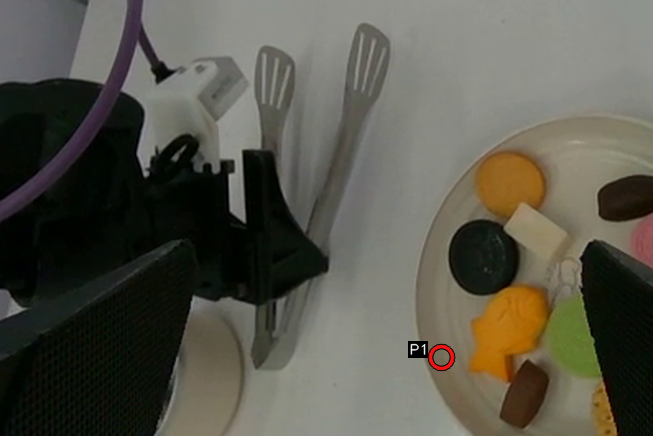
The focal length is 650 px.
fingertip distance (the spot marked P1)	262 mm
